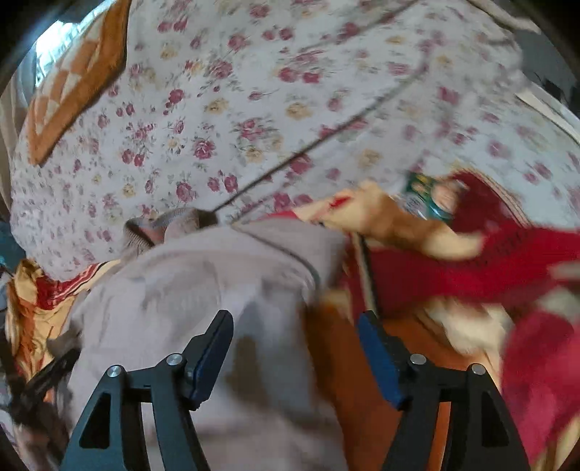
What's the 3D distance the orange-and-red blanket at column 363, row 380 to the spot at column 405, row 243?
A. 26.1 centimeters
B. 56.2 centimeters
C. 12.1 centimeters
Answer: C
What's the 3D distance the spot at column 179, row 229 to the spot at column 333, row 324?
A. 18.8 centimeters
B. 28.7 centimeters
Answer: A
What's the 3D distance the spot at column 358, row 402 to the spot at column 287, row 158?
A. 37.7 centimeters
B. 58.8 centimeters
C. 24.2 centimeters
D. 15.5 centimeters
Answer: C
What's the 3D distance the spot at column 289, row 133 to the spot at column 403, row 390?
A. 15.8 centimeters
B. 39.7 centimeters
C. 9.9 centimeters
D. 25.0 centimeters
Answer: D
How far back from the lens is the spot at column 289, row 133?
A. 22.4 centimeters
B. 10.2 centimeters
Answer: A
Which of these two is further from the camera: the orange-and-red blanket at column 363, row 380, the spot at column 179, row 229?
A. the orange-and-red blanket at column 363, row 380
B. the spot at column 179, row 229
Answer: B
